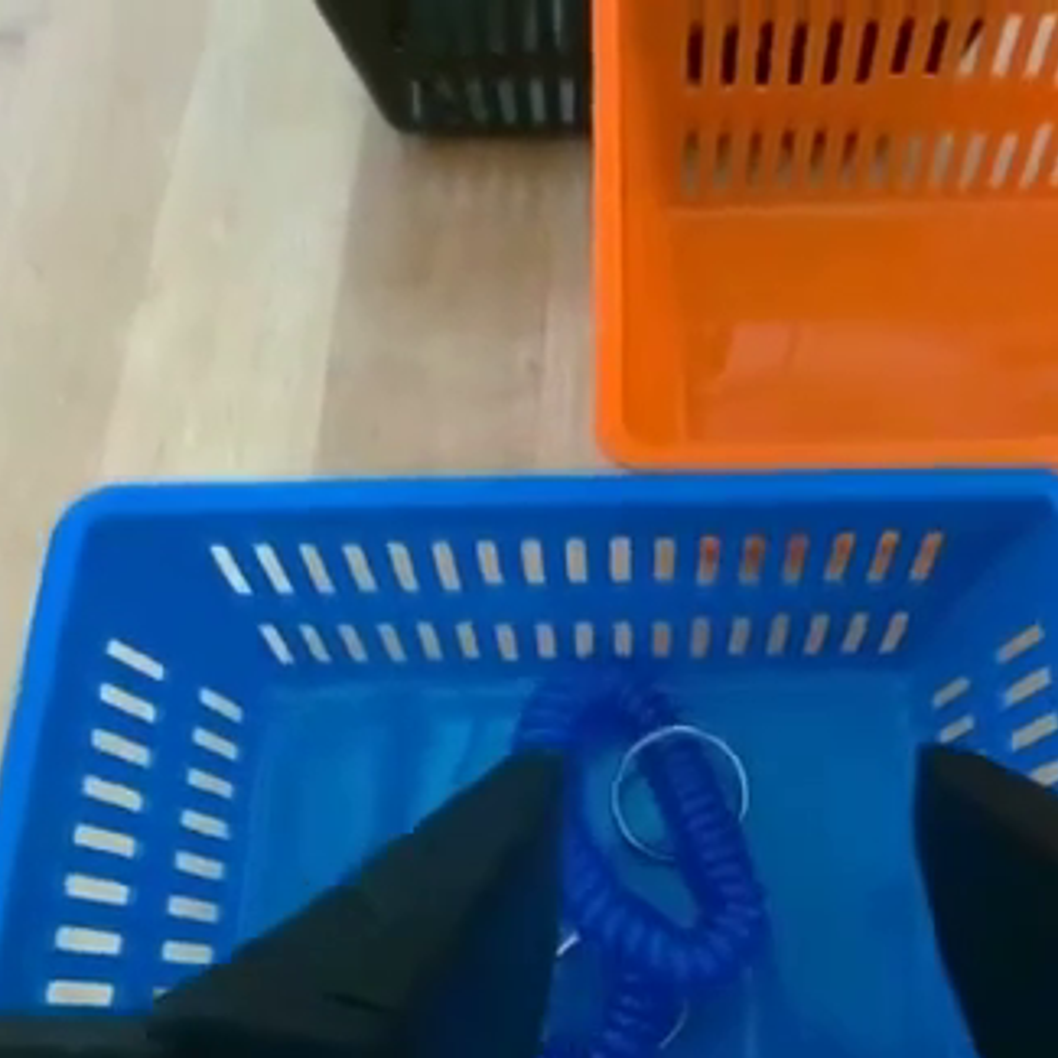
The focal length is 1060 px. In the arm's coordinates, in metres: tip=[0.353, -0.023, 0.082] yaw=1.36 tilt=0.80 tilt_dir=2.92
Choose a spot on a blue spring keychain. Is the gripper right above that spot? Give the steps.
Blue spring keychain: at (639, 880)
Spot straight below the gripper: (686, 912)
Gap right in the picture ≈ -0.008 m
Gap up in the picture ≈ 0.007 m
Picture right, in the arm's axes = (cos(yaw), sin(yaw)) = (cos(1.36), sin(1.36)) = (0.209, 0.978)
Picture up, in the arm's axes = (-sin(yaw), cos(yaw)) = (-0.978, 0.209)
Move = gap right × picture right + gap up × picture up = -0.008 × (0.209, 0.978) + 0.007 × (-0.978, 0.209) = (-0.009, -0.006) m
New position = tip + move = (0.353, -0.023) + (-0.009, -0.006) = (0.344, -0.029) m
Distance to move = √((-0.009)² + (-0.006)²) = 0.011 m
Lined up (within 0.02 m)? 0.011 < 0.02, so yes
